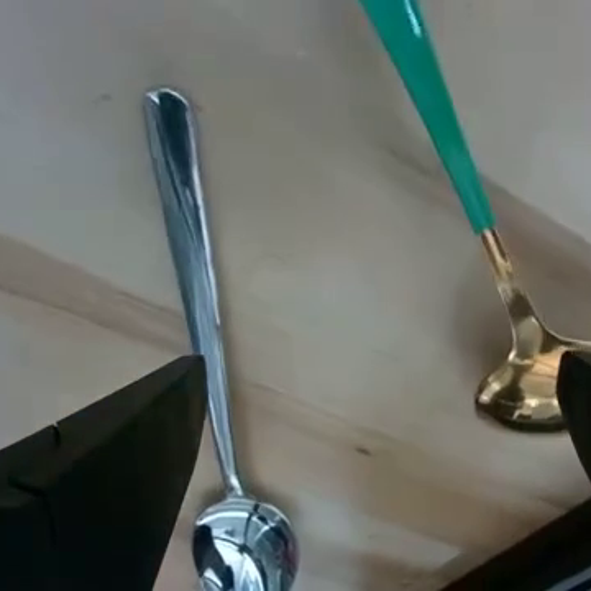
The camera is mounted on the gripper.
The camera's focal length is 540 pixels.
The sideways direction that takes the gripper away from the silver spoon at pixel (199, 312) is right.
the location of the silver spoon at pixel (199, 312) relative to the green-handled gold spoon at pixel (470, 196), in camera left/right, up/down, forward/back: 6.8 centimetres left, 2.7 centimetres down and 2.4 centimetres forward
